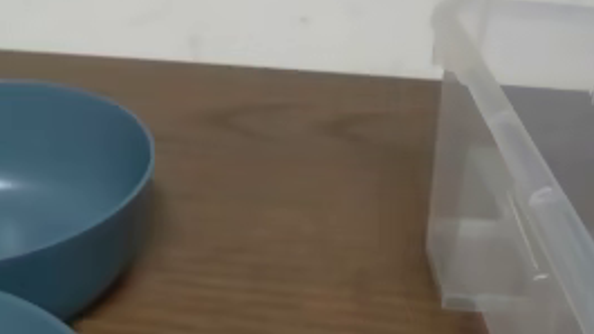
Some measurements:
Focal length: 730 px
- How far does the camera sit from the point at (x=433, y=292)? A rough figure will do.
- 39cm.
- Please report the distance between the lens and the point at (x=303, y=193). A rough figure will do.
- 46cm.
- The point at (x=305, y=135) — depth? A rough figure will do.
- 53cm.
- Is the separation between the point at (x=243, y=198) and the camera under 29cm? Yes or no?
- No.
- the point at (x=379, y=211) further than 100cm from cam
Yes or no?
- No.
